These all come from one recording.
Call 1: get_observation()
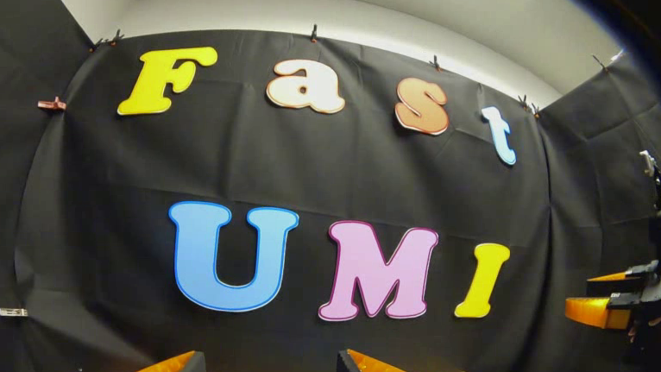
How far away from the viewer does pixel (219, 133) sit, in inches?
approx. 27.4 inches
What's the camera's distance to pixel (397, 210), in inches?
approx. 31.1 inches
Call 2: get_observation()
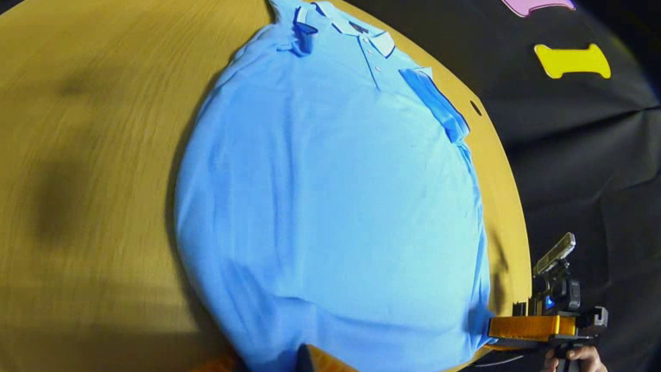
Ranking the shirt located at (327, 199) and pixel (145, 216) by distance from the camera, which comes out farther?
the shirt located at (327, 199)
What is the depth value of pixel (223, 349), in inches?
approx. 4.3 inches
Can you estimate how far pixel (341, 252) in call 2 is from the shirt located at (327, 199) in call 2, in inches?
approx. 1.6 inches
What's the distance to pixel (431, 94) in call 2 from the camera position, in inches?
approx. 15.2 inches
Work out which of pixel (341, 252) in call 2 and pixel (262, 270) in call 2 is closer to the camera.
pixel (262, 270) in call 2
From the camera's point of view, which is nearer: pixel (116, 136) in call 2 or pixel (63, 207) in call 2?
pixel (63, 207) in call 2
